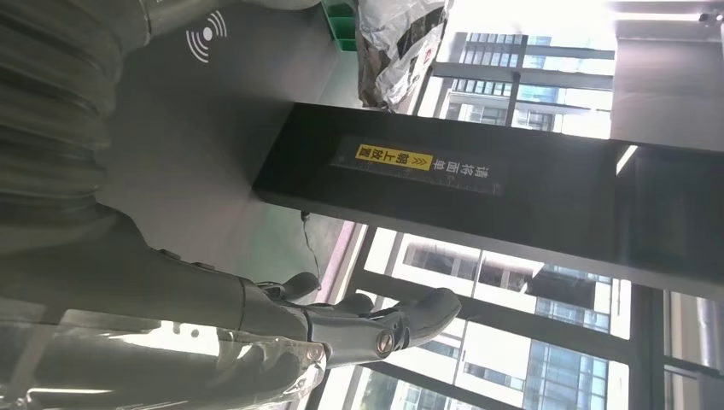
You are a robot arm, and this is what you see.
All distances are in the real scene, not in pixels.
1. distance from point <148, 221> to point <345, 17>?
416 millimetres
